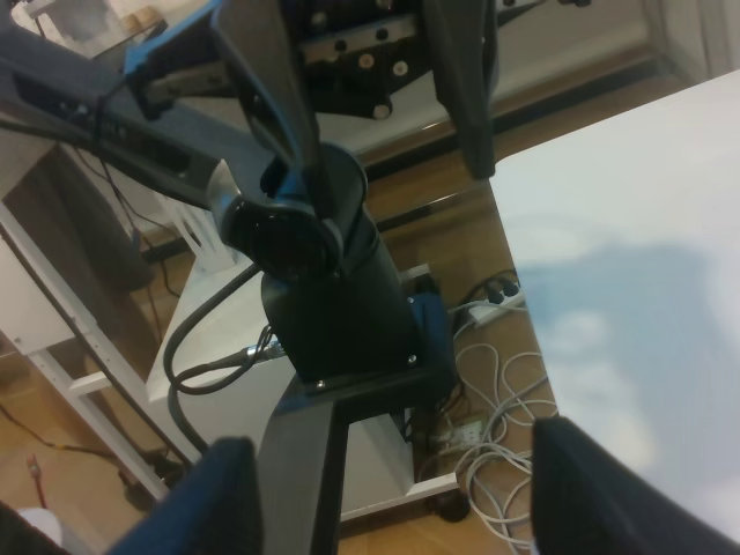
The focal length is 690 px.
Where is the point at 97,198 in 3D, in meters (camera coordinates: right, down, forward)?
(-0.524, -0.163, 1.359)

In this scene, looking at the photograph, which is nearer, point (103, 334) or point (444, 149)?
point (103, 334)

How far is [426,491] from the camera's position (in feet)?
4.584

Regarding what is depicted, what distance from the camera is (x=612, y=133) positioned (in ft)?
2.445

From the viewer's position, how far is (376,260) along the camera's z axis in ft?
1.575

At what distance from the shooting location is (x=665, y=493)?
0.386m

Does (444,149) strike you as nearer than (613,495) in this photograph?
No

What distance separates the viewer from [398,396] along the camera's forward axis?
496 millimetres

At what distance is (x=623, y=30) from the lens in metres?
2.601

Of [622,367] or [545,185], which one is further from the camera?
[545,185]

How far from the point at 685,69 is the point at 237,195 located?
253.3 centimetres

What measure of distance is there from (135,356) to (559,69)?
201.1 cm

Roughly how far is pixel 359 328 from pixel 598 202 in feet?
0.963

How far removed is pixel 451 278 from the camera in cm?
223.4

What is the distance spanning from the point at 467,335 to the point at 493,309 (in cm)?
12.9

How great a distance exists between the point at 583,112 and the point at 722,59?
1.792 feet

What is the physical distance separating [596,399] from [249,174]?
0.871ft

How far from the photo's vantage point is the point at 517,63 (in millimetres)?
2671

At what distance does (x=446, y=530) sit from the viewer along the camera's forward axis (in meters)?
1.397

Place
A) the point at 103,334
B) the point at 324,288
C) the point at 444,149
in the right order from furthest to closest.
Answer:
1. the point at 444,149
2. the point at 103,334
3. the point at 324,288

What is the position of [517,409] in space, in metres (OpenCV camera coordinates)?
(0.345, 0.296, 1.619)

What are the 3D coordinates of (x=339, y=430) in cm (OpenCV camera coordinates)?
(-2.0, 10.1, 47.6)

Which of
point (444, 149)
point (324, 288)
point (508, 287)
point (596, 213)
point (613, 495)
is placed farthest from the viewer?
point (444, 149)
